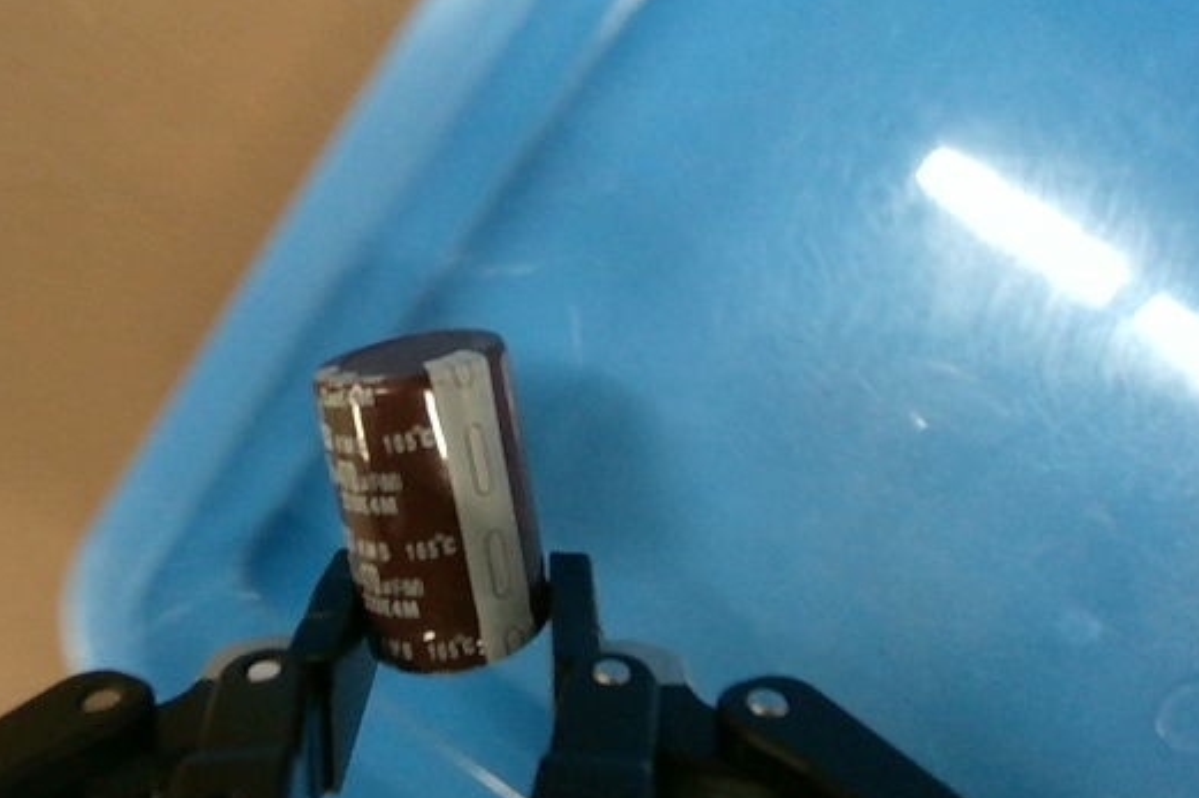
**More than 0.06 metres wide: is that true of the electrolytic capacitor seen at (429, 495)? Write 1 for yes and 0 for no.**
0

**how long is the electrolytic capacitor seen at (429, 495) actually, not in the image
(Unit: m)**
0.048

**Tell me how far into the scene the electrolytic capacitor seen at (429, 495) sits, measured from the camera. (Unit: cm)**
12.1

